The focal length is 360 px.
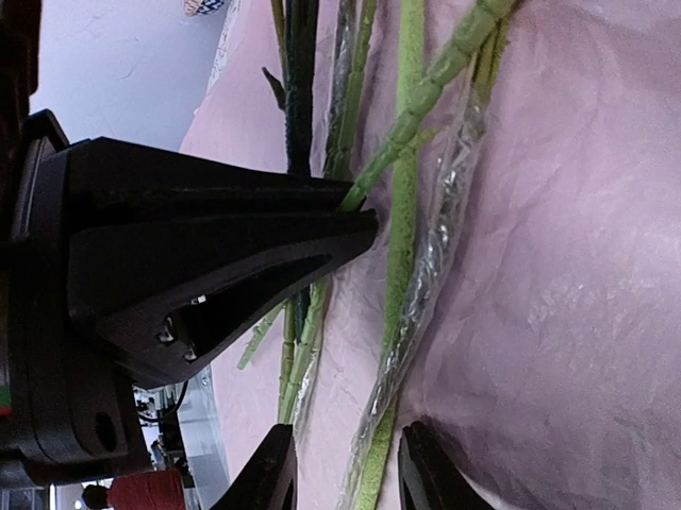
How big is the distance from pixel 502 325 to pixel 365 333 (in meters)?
0.054

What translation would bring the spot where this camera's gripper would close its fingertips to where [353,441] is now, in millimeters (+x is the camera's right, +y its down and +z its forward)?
(3, 15, 25)

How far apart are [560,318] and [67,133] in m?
0.644

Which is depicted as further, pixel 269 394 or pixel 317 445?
pixel 269 394

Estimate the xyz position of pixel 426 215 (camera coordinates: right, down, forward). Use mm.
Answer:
(22, -10, 94)

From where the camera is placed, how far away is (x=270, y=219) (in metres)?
0.084

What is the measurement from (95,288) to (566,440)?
0.312ft

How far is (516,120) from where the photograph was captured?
7.0 cm

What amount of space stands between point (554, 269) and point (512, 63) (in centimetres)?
4.6

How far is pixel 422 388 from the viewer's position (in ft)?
0.307

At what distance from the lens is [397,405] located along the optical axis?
0.326 ft

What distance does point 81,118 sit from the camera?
44.2cm

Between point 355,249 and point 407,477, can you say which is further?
point 355,249

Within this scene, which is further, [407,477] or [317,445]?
[317,445]

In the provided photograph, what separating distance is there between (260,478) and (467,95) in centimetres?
9.9

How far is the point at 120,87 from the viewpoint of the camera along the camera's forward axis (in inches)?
17.84

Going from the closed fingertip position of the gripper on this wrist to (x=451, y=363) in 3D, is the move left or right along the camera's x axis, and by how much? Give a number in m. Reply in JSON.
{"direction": "right", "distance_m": 0.026}

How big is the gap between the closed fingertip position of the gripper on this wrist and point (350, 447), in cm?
3.6

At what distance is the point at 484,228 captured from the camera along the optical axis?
0.259 feet

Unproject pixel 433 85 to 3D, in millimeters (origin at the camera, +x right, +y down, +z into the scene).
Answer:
(21, -39, 77)

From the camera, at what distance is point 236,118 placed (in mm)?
266

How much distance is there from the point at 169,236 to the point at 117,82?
1.826 feet

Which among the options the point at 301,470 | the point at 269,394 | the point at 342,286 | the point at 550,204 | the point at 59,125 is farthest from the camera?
the point at 269,394

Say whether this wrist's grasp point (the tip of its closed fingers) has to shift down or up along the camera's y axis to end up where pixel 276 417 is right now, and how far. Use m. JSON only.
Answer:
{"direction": "down", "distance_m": 0.040}

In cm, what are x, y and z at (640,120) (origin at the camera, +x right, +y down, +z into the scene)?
(5.2, -2.3, 4.6)

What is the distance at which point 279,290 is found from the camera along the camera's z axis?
0.341 feet

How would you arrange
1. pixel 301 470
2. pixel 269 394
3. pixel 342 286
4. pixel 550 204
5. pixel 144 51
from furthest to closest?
pixel 144 51 > pixel 269 394 > pixel 301 470 > pixel 342 286 > pixel 550 204
